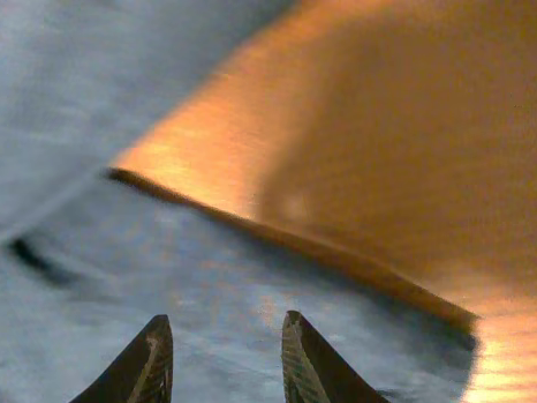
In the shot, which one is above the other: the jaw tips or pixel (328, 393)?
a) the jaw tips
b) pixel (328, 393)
a)
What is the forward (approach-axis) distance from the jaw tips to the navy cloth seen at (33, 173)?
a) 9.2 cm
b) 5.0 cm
a)
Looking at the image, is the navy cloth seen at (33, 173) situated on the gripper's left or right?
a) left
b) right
a)
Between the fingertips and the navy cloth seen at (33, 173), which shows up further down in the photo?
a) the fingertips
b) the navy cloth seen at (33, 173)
a)
